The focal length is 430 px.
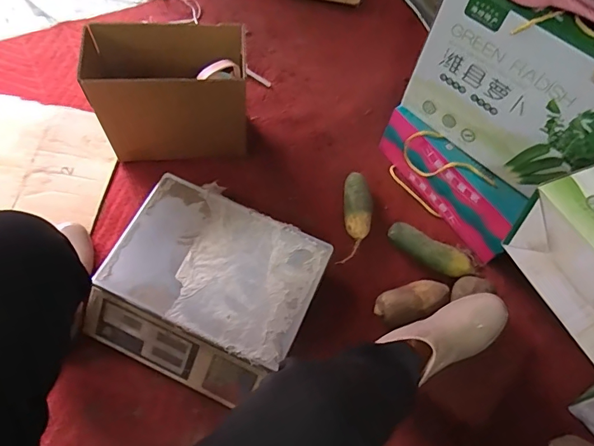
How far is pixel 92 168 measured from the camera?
88.2cm

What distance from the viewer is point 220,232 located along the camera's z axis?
0.733 meters

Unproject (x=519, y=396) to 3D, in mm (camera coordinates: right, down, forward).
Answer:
(394, 306, 751)

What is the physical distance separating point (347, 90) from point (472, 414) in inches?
28.51

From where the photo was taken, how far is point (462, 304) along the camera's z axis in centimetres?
71.2

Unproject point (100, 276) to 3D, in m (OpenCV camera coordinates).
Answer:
(-0.316, 0.086, 0.684)

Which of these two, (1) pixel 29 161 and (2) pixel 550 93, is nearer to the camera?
(2) pixel 550 93

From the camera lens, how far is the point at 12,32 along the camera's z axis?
110.7 centimetres

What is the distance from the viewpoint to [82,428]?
26.94 inches

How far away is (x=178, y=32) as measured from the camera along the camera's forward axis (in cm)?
75.5

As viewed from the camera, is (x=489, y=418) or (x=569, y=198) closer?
(x=569, y=198)

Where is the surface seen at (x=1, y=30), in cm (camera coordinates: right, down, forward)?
(-75.8, -49.4, 109.2)

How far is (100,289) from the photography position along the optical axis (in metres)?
0.686

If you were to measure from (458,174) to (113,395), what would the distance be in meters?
0.715

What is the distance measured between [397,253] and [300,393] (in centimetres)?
47.7

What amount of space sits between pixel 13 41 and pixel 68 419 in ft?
2.928

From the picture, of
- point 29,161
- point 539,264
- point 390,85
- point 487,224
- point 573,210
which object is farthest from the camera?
point 390,85

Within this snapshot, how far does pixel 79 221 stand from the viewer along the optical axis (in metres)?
0.819

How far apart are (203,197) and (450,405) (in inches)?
21.83

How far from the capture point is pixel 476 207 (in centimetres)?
79.3

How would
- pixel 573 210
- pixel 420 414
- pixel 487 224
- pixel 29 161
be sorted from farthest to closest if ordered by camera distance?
pixel 29 161 > pixel 487 224 > pixel 420 414 > pixel 573 210

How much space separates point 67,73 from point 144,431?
2.670ft

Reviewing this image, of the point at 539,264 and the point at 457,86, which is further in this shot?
the point at 457,86
